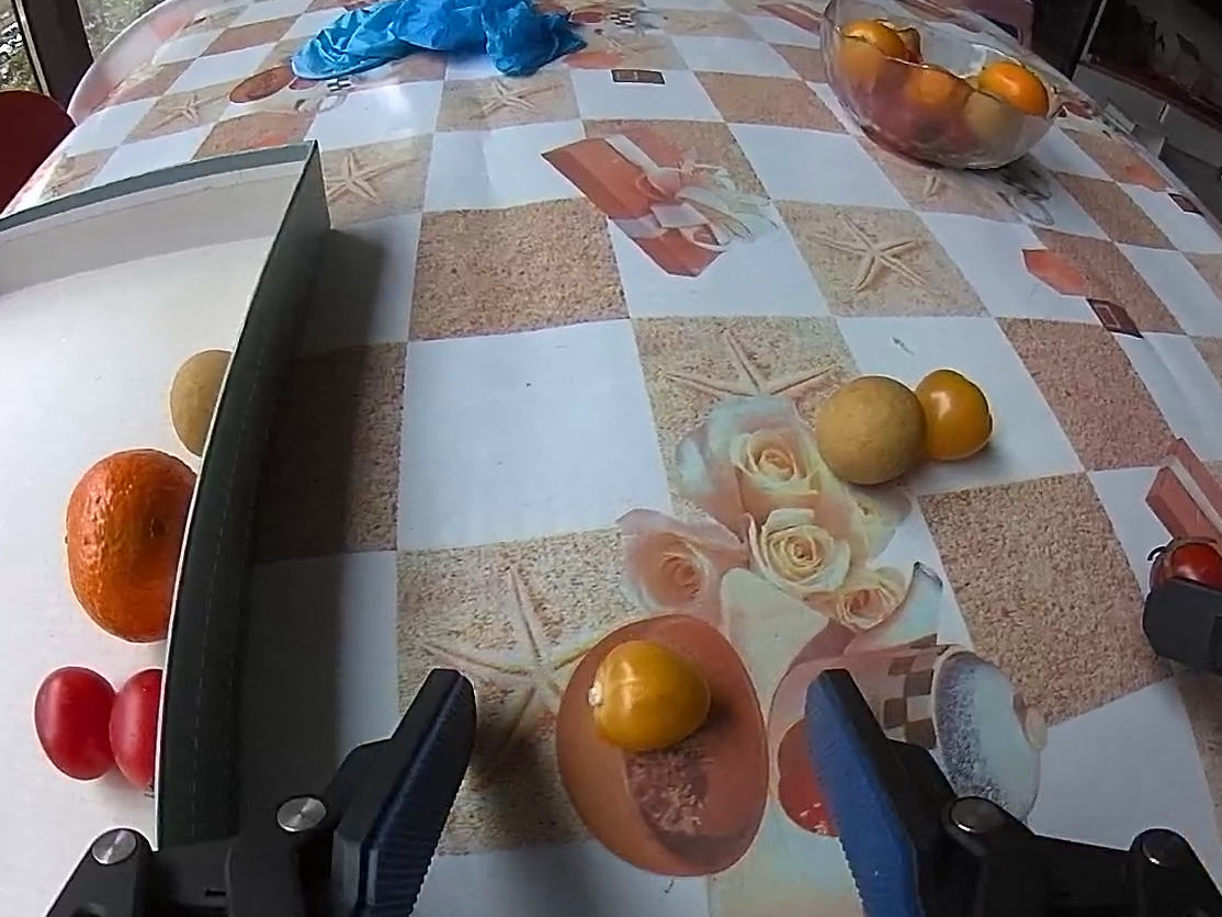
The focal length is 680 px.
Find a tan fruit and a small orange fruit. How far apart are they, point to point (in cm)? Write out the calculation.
Tan fruit: at (872, 423), depth ≈ 14.4 cm
Small orange fruit: at (128, 502), depth ≈ 9.9 cm
Offset across the image ≈ 14.7 cm
Depth offset = 14.4 − 9.9 = 4.5 cm
Straight-line distance = √(offset across the image² + depth offset²) = √(14.7² + 4.5²) = 15.4 cm
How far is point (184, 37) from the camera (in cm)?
33.6
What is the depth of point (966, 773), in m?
0.12
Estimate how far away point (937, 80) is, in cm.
21.8
